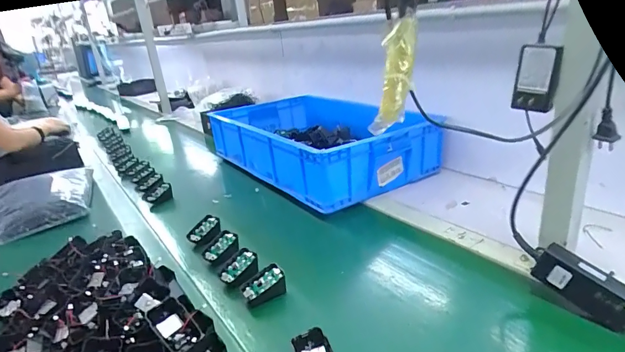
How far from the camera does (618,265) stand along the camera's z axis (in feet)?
1.971

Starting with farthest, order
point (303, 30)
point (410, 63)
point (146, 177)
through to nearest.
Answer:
point (303, 30) → point (146, 177) → point (410, 63)

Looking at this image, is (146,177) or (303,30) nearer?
(146,177)

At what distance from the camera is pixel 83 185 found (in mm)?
1081

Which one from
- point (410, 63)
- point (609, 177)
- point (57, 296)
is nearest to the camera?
point (410, 63)

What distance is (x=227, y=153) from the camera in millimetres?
1216

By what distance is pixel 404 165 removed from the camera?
0.926 metres

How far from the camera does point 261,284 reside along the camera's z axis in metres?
0.608

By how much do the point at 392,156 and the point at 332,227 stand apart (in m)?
0.213

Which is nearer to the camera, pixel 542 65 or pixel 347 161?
pixel 542 65

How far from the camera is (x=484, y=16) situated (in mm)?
924

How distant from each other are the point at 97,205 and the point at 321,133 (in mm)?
684

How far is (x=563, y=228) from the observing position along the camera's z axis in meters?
0.540

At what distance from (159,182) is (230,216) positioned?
8.68 inches

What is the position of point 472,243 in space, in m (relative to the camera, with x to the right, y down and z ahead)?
(0.284, 0.119, 0.691)

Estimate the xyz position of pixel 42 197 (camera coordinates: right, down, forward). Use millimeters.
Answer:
(-672, 54, 969)

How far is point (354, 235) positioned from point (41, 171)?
1.006m

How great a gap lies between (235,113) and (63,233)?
24.76 inches

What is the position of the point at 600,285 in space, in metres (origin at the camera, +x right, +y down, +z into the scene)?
(0.358, 0.136, 0.482)

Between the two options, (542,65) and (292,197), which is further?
(292,197)

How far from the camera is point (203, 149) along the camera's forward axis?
150.2 cm

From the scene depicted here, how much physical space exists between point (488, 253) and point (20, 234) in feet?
3.363

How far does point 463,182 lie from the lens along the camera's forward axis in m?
0.947
